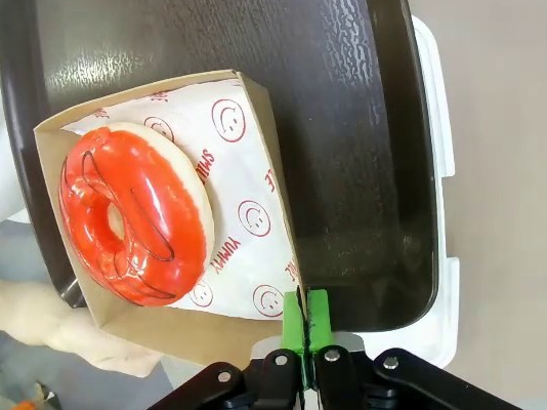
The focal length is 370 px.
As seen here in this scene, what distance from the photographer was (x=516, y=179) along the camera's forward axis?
0.367m

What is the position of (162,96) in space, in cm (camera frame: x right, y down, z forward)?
(-4.7, -4.6, 14.9)

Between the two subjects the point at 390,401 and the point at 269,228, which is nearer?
the point at 390,401

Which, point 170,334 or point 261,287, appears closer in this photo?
point 261,287

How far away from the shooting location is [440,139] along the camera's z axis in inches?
14.02

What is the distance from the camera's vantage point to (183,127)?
0.152 metres

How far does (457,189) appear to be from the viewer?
0.391m

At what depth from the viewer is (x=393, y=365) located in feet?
0.334

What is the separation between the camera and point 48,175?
0.181m

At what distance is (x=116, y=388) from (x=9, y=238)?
1332 millimetres

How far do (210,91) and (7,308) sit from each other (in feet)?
1.387

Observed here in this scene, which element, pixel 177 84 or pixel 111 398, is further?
pixel 111 398

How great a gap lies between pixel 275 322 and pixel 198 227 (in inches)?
2.81

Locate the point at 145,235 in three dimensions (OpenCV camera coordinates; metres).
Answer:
(-0.053, 0.012, 0.147)

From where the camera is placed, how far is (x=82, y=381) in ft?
8.150

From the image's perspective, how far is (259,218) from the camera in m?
0.159

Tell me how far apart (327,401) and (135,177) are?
0.108 metres

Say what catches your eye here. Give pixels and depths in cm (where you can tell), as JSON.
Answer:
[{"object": "dark tray", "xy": [356, 111]}, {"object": "red donut", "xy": [137, 218], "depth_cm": 14.7}]
